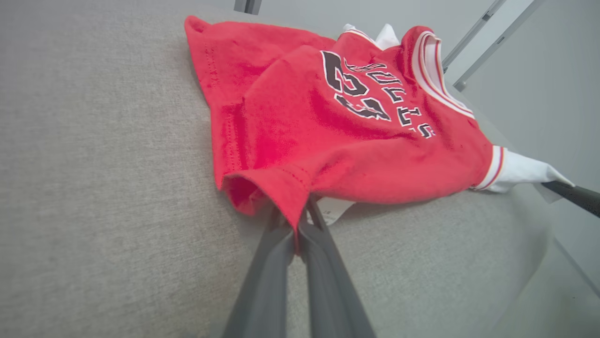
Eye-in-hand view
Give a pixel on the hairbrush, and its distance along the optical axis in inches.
not in view
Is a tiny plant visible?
nope
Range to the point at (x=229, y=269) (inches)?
4.9
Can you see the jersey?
yep
